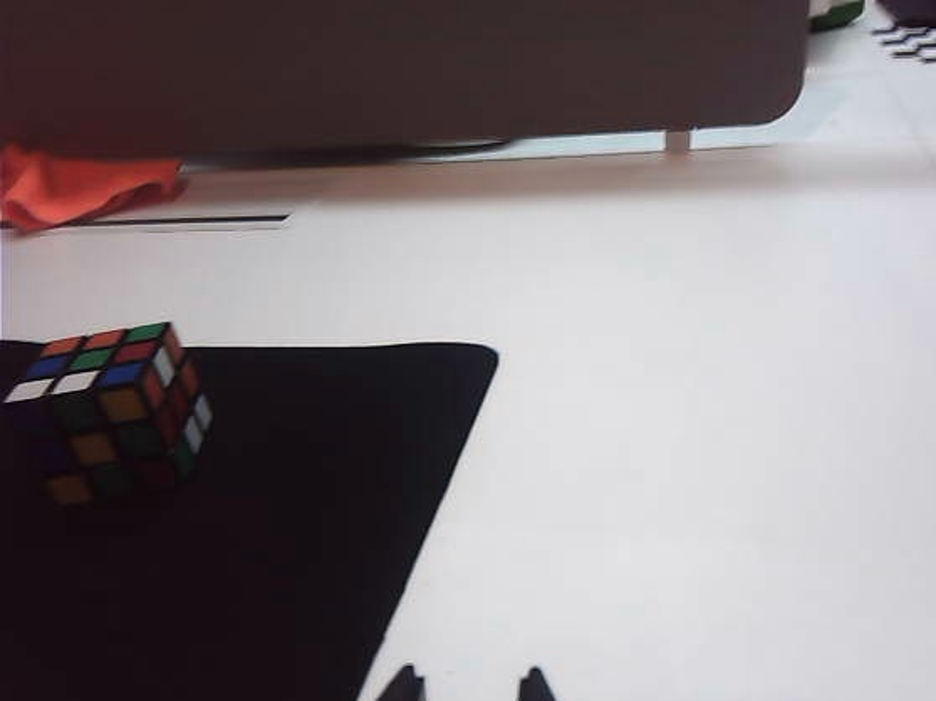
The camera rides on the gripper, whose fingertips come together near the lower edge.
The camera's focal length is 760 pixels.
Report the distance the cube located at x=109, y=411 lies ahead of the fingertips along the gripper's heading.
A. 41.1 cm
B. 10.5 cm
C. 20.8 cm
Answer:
C. 20.8 cm
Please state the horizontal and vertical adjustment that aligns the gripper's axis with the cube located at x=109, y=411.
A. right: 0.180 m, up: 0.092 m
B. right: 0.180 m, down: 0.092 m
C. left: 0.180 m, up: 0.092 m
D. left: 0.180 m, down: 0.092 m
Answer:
D. left: 0.180 m, down: 0.092 m
